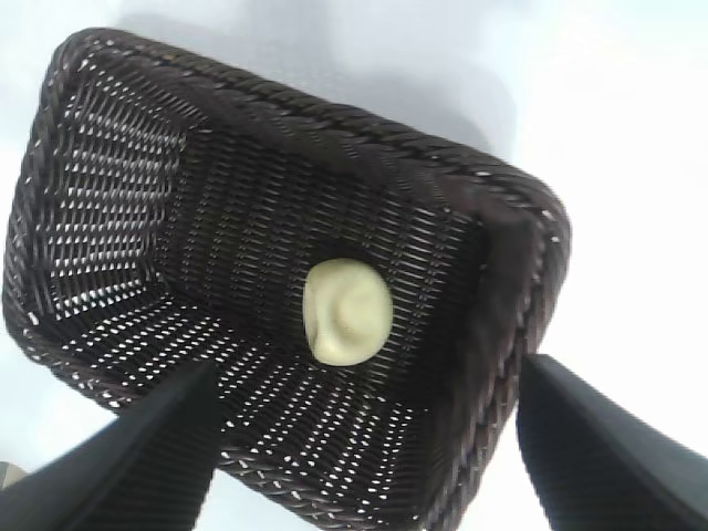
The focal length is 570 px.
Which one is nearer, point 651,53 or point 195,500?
point 195,500

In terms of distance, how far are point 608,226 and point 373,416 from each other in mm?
178

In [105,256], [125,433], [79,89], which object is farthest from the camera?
[105,256]

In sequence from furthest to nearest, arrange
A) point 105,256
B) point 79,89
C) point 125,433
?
1. point 105,256
2. point 79,89
3. point 125,433

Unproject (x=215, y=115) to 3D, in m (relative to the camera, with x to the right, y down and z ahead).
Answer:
(-0.088, -0.085, 0.353)

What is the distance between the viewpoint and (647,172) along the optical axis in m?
0.32

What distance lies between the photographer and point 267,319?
379mm

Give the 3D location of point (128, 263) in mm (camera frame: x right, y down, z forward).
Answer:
(-154, 7, 384)

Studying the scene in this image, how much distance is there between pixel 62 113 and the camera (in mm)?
301

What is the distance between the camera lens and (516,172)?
241 millimetres

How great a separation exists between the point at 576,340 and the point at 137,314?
0.899 feet

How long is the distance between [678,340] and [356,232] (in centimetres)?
19.5

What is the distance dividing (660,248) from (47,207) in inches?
13.49

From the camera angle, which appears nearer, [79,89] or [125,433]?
[125,433]

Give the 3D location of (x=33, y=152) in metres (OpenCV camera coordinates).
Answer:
(-0.171, -0.053, 0.303)

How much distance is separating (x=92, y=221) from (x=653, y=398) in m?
0.35

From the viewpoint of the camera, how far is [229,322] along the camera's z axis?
0.39m

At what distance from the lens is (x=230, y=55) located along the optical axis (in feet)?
1.26

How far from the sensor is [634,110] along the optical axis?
324 millimetres

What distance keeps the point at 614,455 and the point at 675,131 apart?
29.4 cm

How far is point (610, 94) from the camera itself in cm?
32.7

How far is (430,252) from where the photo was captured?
349 millimetres

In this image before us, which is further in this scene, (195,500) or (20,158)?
(20,158)
